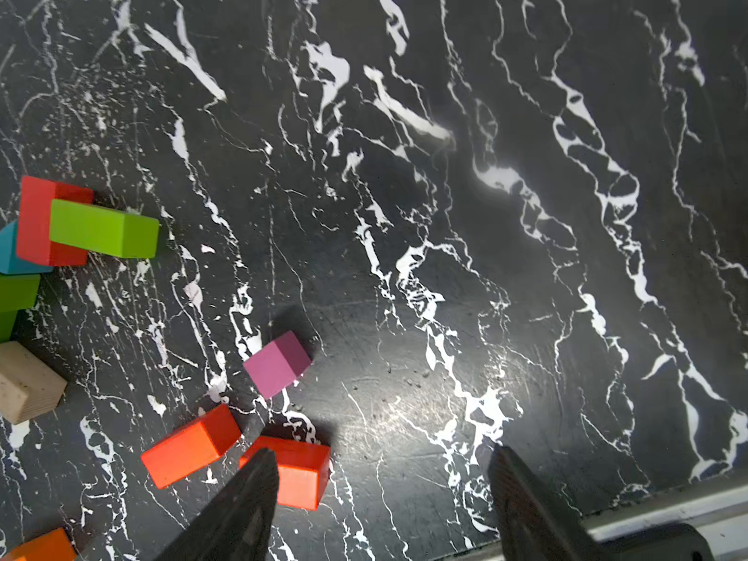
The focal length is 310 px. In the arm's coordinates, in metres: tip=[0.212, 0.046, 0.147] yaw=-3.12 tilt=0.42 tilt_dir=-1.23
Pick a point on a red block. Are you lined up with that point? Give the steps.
Red block: pixel (35, 248)
Where the gripper would land: (421, 344)
Offset right in the picture ≈ -0.286 m
Offset up in the picture ≈ 0.064 m
Picture right, in the arm's axes = (cos(yaw), sin(yaw)) = (cos(-3.12), sin(-3.12)) = (-1.000, -0.022)
Picture up, in the arm's axes = (-sin(yaw), cos(yaw)) = (0.022, -1.000)
Move = offset right × picture right + offset up × picture up = -0.286 × (-1.000, -0.022) + 0.064 × (0.022, -1.000) = (0.287, -0.058) m
Target = tip + move = (0.212, 0.046) + (0.287, -0.058) = (0.499, -0.012) m
Length of the move = √(0.287² + (-0.058)²) = 0.293 m
Lined up (within 0.02 m)? 0.293 ≥ 0.02, so no
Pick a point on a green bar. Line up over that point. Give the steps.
Green bar: pixel (88, 226)
Where the gripper would land: (421, 344)
Offset right in the picture ≈ -0.235 m
Offset up in the picture ≈ 0.078 m
Picture right, in the arm's axes = (cos(yaw), sin(yaw)) = (cos(-3.12), sin(-3.12)) = (-1.000, -0.022)
Picture up, in the arm's axes = (-sin(yaw), cos(yaw)) = (0.022, -1.000)
Move = offset right × picture right + offset up × picture up = -0.235 × (-1.000, -0.022) + 0.078 × (0.022, -1.000) = (0.237, -0.073) m
Target = tip + move = (0.212, 0.046) + (0.237, -0.073) = (0.449, -0.027) m
Length of the move = √(0.237² + (-0.073)²) = 0.248 m
Already lined up (within 0.02 m)? 0.248 ≥ 0.02, so no
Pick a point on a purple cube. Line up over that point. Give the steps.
Purple cube: pixel (275, 367)
Where the gripper would land: (421, 344)
Offset right in the picture ≈ -0.098 m
Offset up in the picture ≈ -0.011 m
Picture right, in the arm's axes = (cos(yaw), sin(yaw)) = (cos(-3.12), sin(-3.12)) = (-1.000, -0.022)
Picture up, in the arm's axes = (-sin(yaw), cos(yaw)) = (0.022, -1.000)
Move = offset right × picture right + offset up × picture up = -0.098 × (-1.000, -0.022) + (-0.011) × (0.022, -1.000) = (0.098, 0.013) m
Target = tip + move = (0.212, 0.046) + (0.098, 0.013) = (0.310, 0.059) m
Length of the move = √(0.098² + 0.013²) = 0.099 m
Already lined up (within 0.02 m)? 0.099 ≥ 0.02, so no
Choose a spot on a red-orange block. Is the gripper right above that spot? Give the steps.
Red-orange block: pixel (206, 437)
Where the gripper would land: (421, 344)
Offset right in the picture ≈ -0.152 m
Offset up in the picture ≈ -0.063 m
Picture right, in the arm's axes = (cos(yaw), sin(yaw)) = (cos(-3.12), sin(-3.12)) = (-1.000, -0.022)
Picture up, in the arm's axes = (-sin(yaw), cos(yaw)) = (0.022, -1.000)
Move = offset right × picture right + offset up × picture up = -0.152 × (-1.000, -0.022) + (-0.063) × (0.022, -1.000) = (0.151, 0.066) m
Target = tip + move = (0.212, 0.046) + (0.151, 0.066) = (0.363, 0.112) m
Length of the move = √(0.151² + 0.066²) = 0.165 m
Lined up (within 0.02 m)? 0.165 ≥ 0.02, so no
